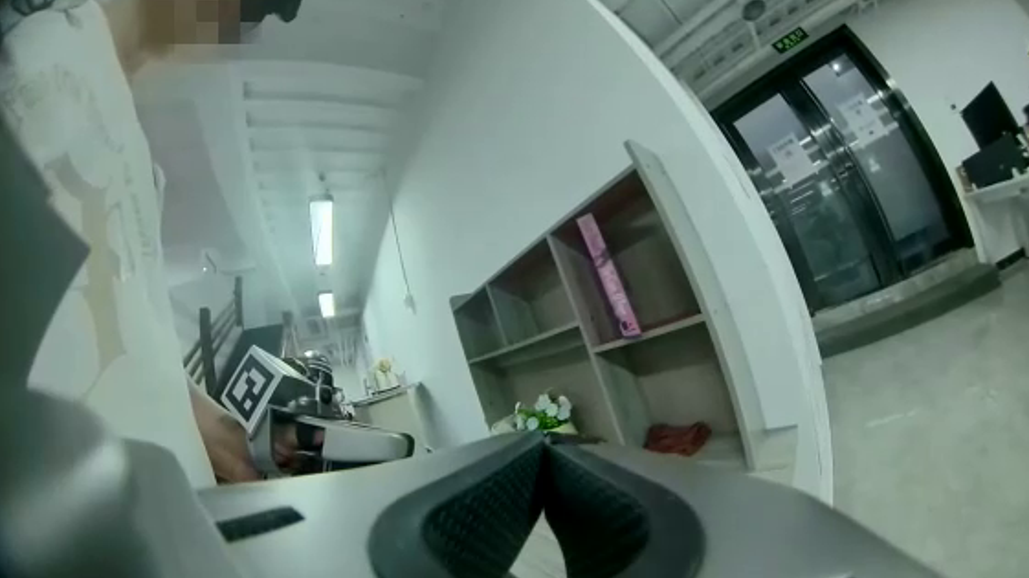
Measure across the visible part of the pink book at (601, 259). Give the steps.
Real size ≈ 24.6 cm
Opposite edges: (583, 215), (634, 337)
Size in pixels = √((634 - 583)² + (337 - 215)²) = 132 px
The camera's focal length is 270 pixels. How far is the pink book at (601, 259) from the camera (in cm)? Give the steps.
Depth = focal length · real size / size in pixels = 270 · 24.6 / 132 = 50.3 cm
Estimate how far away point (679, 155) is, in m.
0.500
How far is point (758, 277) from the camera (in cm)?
43.1
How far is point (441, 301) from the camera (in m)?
1.510
